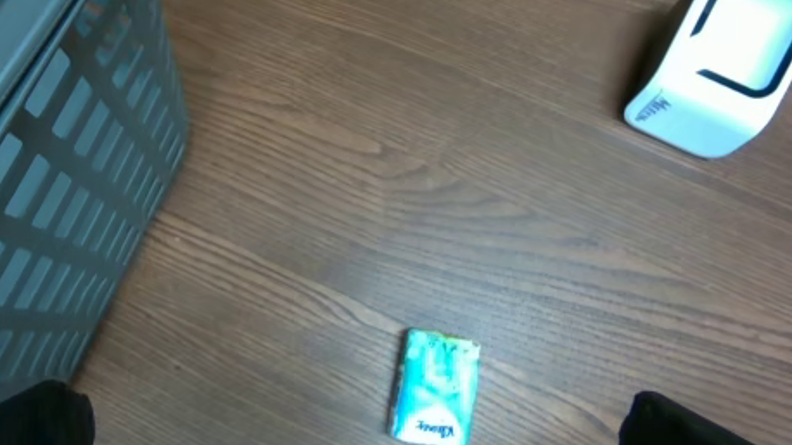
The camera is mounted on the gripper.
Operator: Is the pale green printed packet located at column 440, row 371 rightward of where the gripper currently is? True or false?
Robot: true
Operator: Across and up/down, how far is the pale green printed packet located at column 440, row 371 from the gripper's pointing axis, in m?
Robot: right by 0.061 m and down by 0.193 m
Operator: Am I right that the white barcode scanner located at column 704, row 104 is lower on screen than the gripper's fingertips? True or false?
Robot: false
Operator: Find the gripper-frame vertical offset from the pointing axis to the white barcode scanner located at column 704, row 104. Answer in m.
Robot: down by 0.033 m
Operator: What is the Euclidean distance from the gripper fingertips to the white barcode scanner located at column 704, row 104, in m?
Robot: approx. 0.427 m
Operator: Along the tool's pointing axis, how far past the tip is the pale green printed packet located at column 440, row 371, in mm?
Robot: approx. 231 mm
